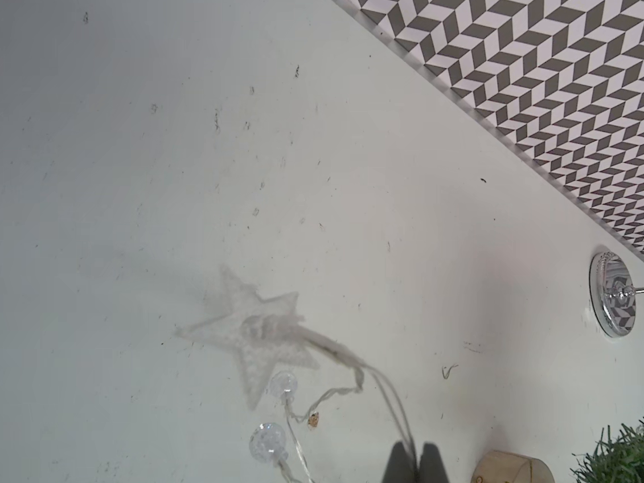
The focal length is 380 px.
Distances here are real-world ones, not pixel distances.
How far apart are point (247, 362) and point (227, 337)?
0.081ft

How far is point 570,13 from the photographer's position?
0.369m

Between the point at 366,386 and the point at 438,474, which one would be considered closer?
the point at 438,474

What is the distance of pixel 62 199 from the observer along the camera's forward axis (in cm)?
27.8

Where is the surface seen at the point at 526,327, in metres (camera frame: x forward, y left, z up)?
(0.517, -0.301, -0.118)

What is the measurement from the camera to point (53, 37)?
0.966ft

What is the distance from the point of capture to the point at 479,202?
514mm

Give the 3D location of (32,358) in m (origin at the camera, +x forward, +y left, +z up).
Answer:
(0.256, 0.163, -0.063)

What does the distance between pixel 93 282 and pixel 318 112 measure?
0.239 m

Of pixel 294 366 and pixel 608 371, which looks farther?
pixel 608 371

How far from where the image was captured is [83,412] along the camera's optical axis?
26.1 cm

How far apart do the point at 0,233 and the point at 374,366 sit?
288 mm

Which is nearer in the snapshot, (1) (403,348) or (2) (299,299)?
(2) (299,299)

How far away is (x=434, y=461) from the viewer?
0.264 ft

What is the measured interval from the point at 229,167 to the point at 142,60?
0.096m

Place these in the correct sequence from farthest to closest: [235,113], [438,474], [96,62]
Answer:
[235,113] > [96,62] > [438,474]

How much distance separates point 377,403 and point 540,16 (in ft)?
1.391

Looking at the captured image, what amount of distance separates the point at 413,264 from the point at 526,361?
239 mm

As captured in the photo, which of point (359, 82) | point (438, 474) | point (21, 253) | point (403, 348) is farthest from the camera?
point (359, 82)

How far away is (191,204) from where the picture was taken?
0.317m

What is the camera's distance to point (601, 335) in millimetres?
639

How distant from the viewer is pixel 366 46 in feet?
1.500

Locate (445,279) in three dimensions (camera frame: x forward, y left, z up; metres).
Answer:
(0.448, -0.154, -0.044)
